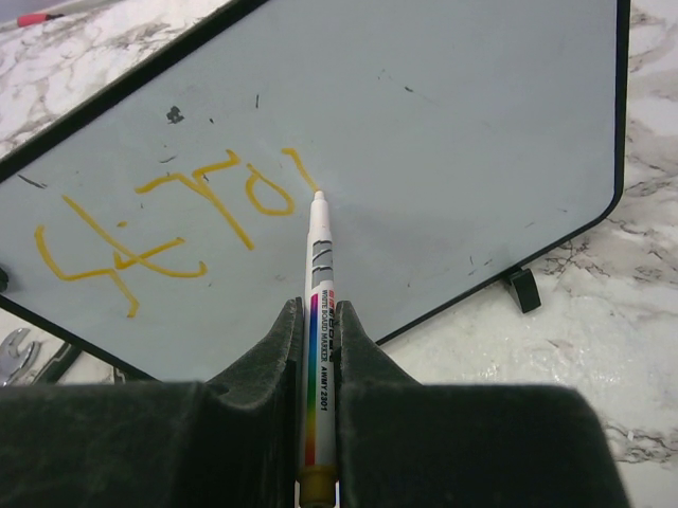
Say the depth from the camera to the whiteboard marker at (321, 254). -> Its depth is about 154 mm.
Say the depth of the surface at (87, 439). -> Its depth is about 33 mm.
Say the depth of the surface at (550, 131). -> Its depth is about 199 mm.
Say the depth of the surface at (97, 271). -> Its depth is about 184 mm.
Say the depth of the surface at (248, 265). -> Its depth is about 204 mm.
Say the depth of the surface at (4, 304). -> Its depth is about 181 mm.
